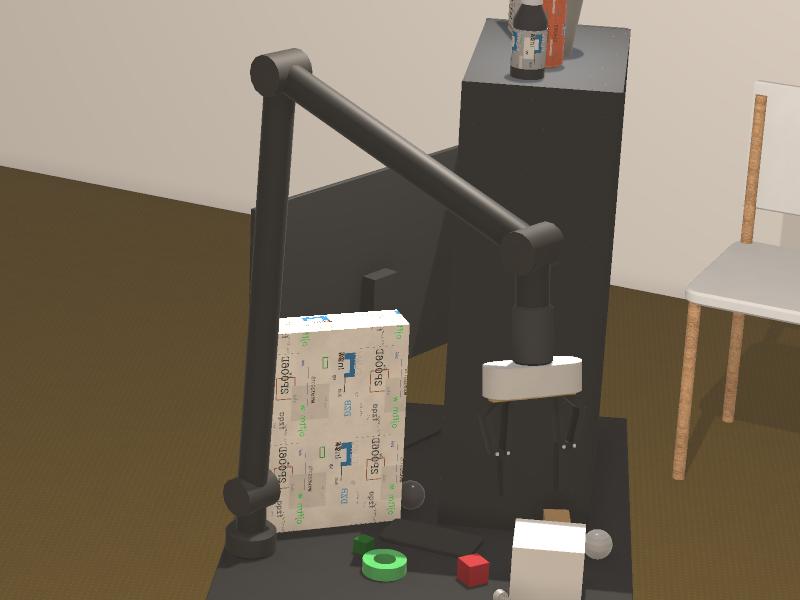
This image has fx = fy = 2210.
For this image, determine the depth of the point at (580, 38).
3.30 meters.
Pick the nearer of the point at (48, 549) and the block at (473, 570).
The block at (473, 570).
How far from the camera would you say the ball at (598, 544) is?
3.16 meters.
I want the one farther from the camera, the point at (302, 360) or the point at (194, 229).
The point at (194, 229).
